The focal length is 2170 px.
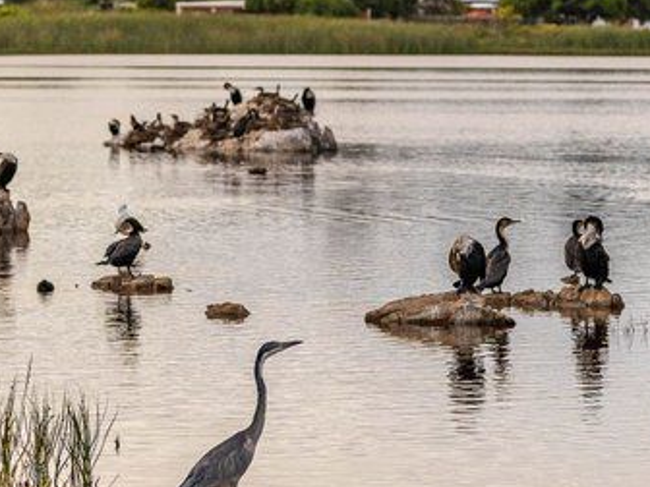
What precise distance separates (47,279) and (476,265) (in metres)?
8.54

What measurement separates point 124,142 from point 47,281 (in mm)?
34935

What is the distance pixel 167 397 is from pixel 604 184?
105 feet

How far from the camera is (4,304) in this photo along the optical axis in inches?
1250

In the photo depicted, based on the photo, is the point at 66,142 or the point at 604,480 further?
the point at 66,142

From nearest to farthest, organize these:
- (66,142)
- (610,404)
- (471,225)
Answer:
(610,404) < (471,225) < (66,142)

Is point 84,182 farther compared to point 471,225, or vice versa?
point 84,182

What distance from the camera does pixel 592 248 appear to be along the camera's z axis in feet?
102

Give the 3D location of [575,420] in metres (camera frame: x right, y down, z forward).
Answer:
(2.59, 1.83, 22.37)

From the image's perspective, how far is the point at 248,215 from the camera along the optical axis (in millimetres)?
46589

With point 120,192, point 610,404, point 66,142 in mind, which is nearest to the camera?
point 610,404

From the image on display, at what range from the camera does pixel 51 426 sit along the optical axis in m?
21.2

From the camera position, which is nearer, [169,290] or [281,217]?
[169,290]

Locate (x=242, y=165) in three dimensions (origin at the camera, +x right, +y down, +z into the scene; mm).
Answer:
(-2390, -2279, 63274)

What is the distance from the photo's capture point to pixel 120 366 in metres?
25.9

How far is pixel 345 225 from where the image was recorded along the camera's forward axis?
1733 inches

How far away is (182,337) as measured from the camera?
1120 inches

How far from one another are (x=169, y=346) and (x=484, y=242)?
13.8 meters

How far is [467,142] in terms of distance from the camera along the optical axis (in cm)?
7201

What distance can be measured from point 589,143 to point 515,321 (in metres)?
41.3

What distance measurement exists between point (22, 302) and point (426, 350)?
296 inches

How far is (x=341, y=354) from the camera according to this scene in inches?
1053

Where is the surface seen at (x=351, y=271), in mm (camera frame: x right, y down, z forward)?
(436, 468, 36157)
